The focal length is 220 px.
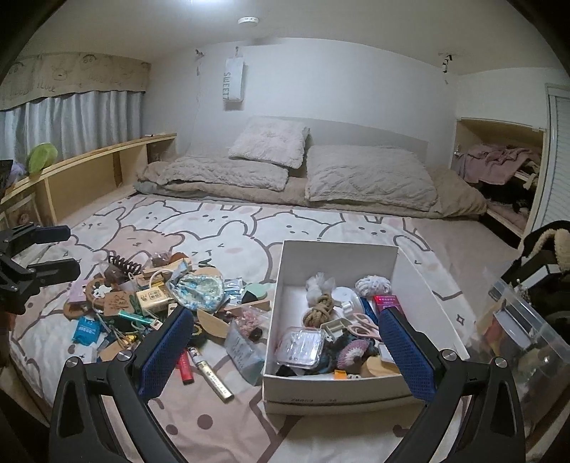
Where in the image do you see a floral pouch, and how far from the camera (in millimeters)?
(198, 290), 415 millimeters

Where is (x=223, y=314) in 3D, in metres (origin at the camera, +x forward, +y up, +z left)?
(0.402, -0.135, 0.123)

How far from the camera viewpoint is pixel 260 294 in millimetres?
464

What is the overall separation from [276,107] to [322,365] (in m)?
1.363

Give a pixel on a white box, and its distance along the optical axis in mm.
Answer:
(420,285), 345 mm

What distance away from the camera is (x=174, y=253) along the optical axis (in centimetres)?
60.5

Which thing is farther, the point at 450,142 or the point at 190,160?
the point at 450,142

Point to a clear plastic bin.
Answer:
(517, 331)

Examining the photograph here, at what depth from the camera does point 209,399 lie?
9.92 inches

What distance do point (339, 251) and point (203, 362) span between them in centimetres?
34.5

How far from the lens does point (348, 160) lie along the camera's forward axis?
102.1 cm

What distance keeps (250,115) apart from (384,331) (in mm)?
1433

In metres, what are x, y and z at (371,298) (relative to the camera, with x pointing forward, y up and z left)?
(0.454, -0.120, -0.188)

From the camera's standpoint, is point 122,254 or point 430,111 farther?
point 430,111

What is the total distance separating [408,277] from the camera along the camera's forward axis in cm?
39.9

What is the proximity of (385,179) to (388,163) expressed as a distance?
0.439 feet

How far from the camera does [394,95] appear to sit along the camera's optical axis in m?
1.030

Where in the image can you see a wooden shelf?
(89, 175)

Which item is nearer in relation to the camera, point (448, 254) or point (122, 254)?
point (122, 254)

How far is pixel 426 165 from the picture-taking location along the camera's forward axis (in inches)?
48.16

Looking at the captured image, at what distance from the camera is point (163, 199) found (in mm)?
950
